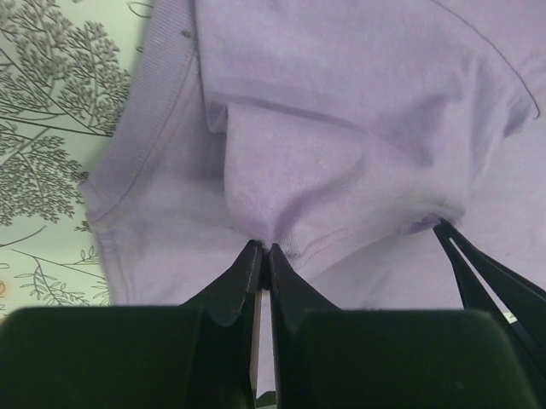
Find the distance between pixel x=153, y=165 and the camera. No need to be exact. 16 centimetres
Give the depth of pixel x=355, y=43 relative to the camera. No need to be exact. 15 centimetres
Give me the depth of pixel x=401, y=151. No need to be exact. 19 centimetres
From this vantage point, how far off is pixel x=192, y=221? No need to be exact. 19 centimetres
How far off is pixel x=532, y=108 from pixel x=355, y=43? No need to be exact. 14 centimetres
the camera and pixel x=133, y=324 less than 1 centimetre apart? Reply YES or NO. NO
